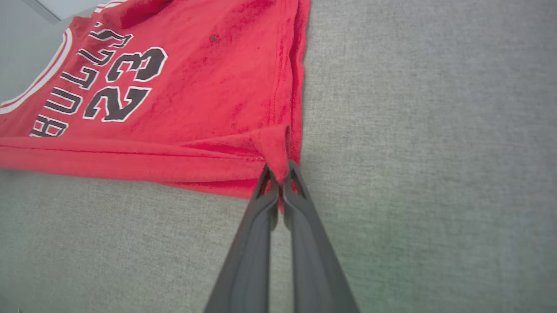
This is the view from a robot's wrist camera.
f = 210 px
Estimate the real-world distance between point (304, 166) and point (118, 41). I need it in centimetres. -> 29.2 cm
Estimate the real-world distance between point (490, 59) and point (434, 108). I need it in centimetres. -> 5.5 cm
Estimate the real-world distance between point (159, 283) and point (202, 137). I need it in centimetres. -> 10.2 cm
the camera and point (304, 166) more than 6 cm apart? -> Yes
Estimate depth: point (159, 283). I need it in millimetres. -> 137 mm
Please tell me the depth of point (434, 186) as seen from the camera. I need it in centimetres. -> 11.4 cm
